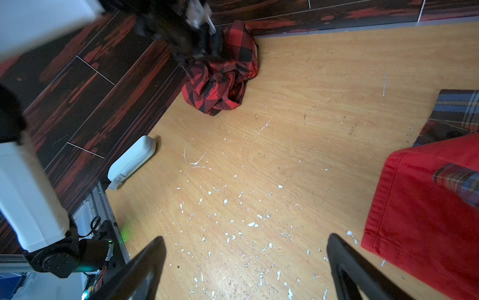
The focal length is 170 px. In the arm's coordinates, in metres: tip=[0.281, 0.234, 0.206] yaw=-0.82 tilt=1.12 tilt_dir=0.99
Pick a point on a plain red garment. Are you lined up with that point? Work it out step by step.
Plain red garment: at (421, 229)
Where the gripper would land if lowered straight down: (302, 258)
Gap right in the image ≈ 0.143 m
Gap up in the image ≈ 0.023 m
Image right, in the arm's axes = (cos(yaw), sin(yaw)) = (cos(-0.82), sin(-0.82)) = (0.682, -0.731)
Image up, in the arm's axes = (-sin(yaw), cos(yaw)) = (0.731, 0.682)
Move = gap right · image right + gap up · image up = 0.143 · (0.682, -0.731) + 0.023 · (0.731, 0.682) = (0.114, -0.089) m
Target = tip + move = (0.281, 0.234) + (0.114, -0.089) = (0.395, 0.145) m
Length of the move = √(0.114² + (-0.089)²) = 0.145 m
Lined up (within 0.02 m)? 0.145 ≥ 0.02, so no
